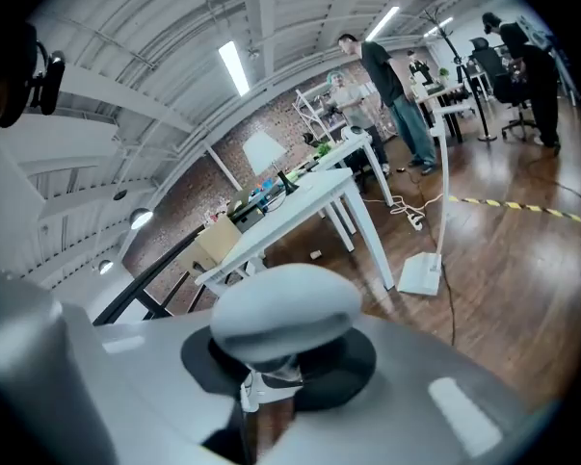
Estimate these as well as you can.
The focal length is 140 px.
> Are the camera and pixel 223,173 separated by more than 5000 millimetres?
nope
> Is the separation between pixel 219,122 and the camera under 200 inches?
yep
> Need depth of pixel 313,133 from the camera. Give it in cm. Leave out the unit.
284.8
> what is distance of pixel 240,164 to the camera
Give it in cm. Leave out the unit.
301.1
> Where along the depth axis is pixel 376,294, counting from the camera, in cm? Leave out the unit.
81.9
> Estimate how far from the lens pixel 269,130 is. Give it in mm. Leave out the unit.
2806
